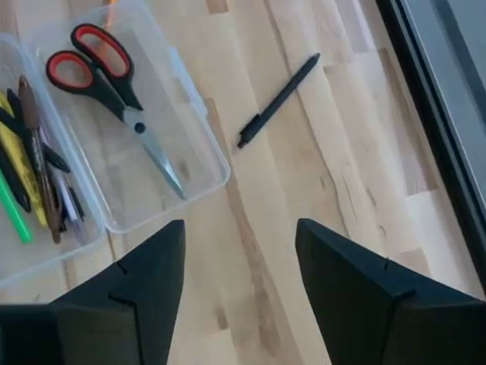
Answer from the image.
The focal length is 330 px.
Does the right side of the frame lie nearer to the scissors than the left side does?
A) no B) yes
A
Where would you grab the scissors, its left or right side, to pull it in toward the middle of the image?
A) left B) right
B
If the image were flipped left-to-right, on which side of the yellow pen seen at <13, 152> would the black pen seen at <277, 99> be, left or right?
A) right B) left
B
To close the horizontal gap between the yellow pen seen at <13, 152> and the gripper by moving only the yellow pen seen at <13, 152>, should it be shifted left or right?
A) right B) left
A
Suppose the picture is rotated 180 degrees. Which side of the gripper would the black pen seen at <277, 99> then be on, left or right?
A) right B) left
B
